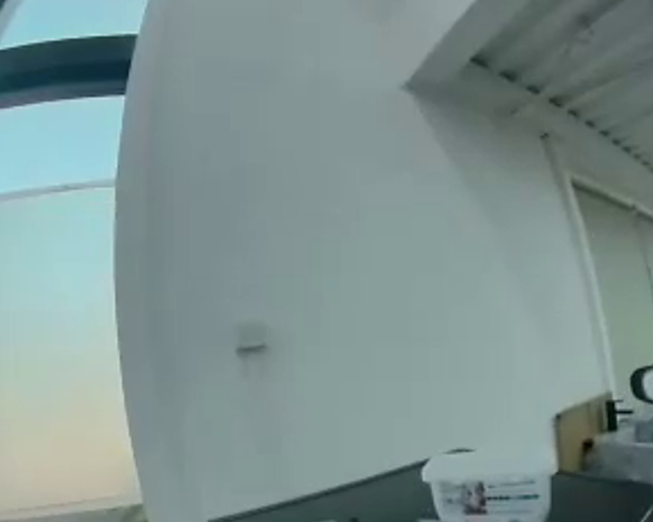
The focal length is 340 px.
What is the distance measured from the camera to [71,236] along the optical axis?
1.27 m

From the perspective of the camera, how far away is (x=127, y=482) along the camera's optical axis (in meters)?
1.00

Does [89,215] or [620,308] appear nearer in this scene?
[89,215]

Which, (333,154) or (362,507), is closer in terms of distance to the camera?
(362,507)

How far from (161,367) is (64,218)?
87.2 cm

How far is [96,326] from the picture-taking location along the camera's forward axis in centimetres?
117.8

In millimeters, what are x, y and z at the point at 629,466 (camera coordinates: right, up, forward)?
(1468, -916, 1056)

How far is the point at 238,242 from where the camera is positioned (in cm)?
111.6

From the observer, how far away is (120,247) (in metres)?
0.99

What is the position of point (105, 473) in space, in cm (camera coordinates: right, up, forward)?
(-84.4, -71.6, 99.1)

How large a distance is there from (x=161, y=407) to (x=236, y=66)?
1290 millimetres

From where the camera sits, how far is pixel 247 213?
3.812ft

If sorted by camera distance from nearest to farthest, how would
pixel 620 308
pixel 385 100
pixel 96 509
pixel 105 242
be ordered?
pixel 96 509
pixel 105 242
pixel 385 100
pixel 620 308

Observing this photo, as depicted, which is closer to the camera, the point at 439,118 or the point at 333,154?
the point at 333,154

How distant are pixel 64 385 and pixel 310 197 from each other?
1.14 metres

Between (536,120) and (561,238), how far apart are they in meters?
0.82

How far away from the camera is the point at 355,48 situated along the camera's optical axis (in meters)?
1.65

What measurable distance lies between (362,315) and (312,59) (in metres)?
1.17

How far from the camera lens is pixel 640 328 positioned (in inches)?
87.33

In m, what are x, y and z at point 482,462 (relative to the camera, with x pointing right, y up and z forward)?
(0.198, -0.250, 0.352)

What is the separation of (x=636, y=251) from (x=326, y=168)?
316.5 centimetres

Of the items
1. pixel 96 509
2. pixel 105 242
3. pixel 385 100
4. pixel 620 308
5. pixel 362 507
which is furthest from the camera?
pixel 620 308

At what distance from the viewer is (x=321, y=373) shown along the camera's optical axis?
105.2 cm
